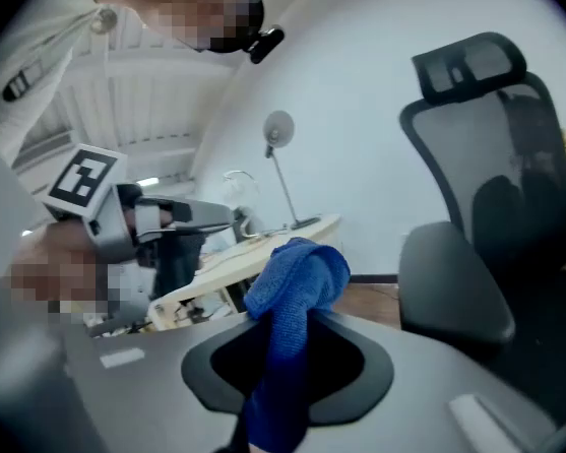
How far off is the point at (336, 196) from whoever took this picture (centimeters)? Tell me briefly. In this image, the depth of the point at (336, 196) is roughly 104.8 cm.
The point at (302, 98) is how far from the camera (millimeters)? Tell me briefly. The point at (302, 98) has a depth from the camera of 974 mm.
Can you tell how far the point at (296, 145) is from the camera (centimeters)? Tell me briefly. The camera is separated from the point at (296, 145) by 114.9 cm.
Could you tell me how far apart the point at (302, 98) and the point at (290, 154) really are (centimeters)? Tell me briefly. Measured in 3D, the distance from the point at (302, 98) to the point at (290, 154) is 45.6 cm.
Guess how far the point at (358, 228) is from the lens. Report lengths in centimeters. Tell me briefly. In this image, the depth of the point at (358, 228) is roughly 100.0 cm.
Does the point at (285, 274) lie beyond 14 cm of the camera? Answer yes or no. No
